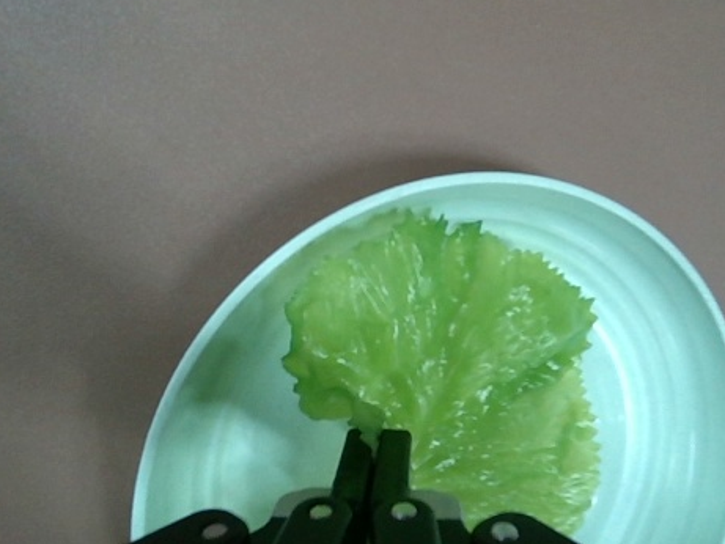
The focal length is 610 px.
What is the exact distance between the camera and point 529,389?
6.47 inches

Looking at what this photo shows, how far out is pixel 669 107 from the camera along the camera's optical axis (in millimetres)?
205

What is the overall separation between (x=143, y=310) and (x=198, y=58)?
0.07 m

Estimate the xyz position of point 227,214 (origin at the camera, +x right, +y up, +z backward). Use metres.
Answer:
(-0.039, 0.017, -0.180)

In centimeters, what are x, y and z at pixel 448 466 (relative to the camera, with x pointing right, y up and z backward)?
(2.3, -5.1, -15.9)

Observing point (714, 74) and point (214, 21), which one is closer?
point (214, 21)

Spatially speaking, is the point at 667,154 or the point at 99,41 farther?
the point at 667,154

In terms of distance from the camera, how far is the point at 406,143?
0.19m

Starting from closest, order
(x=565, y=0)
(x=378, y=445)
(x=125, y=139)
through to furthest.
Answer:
(x=378, y=445) → (x=125, y=139) → (x=565, y=0)

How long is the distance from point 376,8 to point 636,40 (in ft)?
0.30

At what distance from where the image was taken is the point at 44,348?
0.17m

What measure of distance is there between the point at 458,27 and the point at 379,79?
31 mm

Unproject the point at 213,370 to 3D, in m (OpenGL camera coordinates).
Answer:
(-0.039, -0.025, -0.163)

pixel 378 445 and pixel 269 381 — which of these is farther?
pixel 269 381

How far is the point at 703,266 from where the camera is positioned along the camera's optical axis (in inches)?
8.54

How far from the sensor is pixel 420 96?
187 millimetres

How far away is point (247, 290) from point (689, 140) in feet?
0.54

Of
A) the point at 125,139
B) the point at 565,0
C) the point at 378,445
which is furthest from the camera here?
the point at 565,0

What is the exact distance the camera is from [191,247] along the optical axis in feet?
0.59

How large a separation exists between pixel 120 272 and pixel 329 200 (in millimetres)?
62

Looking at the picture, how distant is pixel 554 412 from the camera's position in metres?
0.17

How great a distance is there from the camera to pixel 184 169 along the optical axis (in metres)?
0.18

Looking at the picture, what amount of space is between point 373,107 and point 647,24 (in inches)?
4.01
